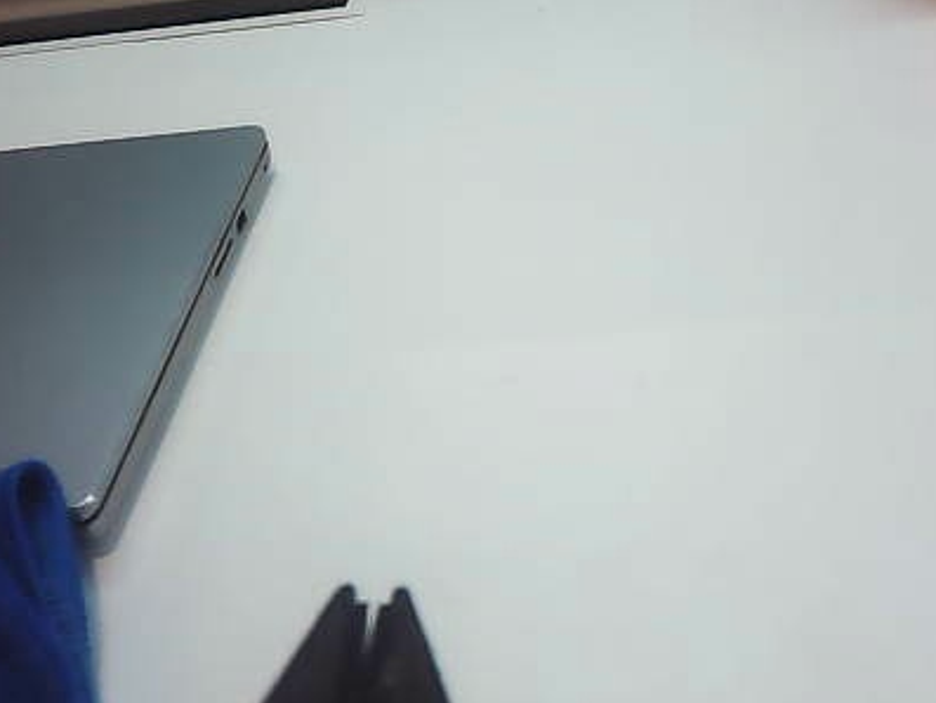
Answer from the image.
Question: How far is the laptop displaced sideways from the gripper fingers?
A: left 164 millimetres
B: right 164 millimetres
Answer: A

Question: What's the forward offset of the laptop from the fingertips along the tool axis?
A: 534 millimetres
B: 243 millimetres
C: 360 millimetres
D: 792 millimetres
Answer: B

